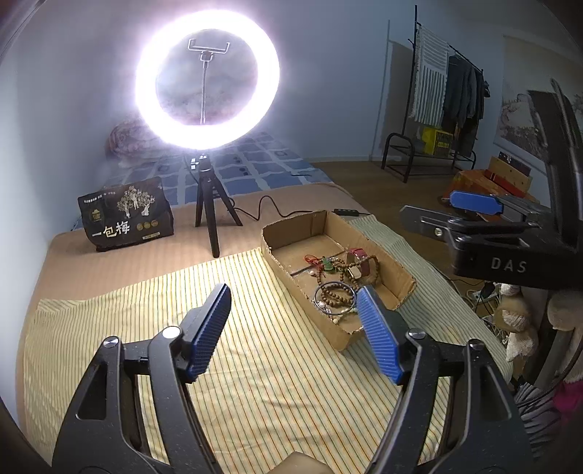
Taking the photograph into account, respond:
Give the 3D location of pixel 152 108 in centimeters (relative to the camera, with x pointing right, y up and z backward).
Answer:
(-24.5, 21.5, -29.6)

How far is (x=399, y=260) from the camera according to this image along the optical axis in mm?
449

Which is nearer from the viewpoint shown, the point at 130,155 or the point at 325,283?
the point at 325,283

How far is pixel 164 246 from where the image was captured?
0.454 metres

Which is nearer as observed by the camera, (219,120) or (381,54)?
(219,120)

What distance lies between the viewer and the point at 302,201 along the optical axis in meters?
0.651

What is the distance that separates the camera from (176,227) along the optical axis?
20.38 inches

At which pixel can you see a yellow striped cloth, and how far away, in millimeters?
[109, 314], 285 millimeters

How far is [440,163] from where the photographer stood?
2.329 metres

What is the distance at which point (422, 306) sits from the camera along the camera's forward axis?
35.3 cm

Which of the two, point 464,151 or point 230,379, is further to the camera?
point 464,151

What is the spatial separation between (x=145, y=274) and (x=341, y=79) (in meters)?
1.941

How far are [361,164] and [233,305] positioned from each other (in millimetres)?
1983

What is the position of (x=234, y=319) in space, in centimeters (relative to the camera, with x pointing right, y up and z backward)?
(-9.1, -14.0, -32.4)

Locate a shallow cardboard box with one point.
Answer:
[401, 277]

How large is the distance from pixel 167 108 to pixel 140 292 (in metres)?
0.340

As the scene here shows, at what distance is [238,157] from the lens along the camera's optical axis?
3.310 feet

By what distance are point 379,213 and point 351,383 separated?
1191 millimetres

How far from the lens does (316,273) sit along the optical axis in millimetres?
411
